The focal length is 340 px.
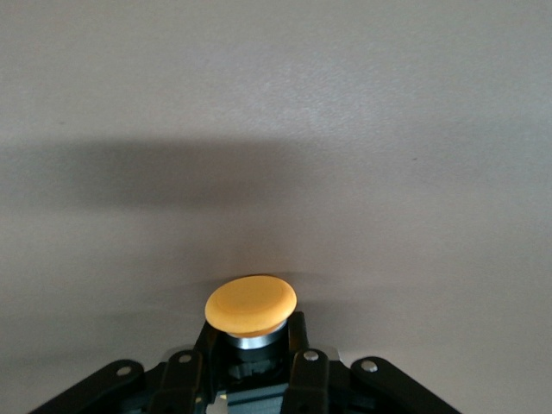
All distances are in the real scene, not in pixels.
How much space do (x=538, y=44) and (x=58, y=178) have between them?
0.214 metres

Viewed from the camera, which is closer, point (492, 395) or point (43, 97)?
point (43, 97)

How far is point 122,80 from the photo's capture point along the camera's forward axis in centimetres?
13.4

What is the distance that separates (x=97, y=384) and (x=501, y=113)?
189mm

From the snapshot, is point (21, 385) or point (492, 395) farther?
point (492, 395)

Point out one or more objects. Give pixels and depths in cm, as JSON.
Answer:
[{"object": "button", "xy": [251, 308], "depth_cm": 13.5}]

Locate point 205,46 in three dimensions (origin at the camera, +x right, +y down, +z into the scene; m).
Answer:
(-0.029, -0.065, 0.134)

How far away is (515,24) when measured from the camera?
0.141 metres

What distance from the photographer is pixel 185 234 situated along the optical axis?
148 millimetres

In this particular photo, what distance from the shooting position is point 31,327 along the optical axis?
15.1cm

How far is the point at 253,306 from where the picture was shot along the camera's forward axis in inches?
5.34

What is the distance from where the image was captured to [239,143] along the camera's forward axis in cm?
14.3

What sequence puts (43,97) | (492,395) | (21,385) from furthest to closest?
(492,395)
(21,385)
(43,97)

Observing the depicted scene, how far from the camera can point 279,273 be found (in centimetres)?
15.6

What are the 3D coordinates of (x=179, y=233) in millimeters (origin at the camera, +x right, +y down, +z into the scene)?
(-44, 11, 148)

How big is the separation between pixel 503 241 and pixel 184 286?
0.155m

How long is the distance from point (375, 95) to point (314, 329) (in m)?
0.112

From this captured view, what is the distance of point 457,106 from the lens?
5.77 inches
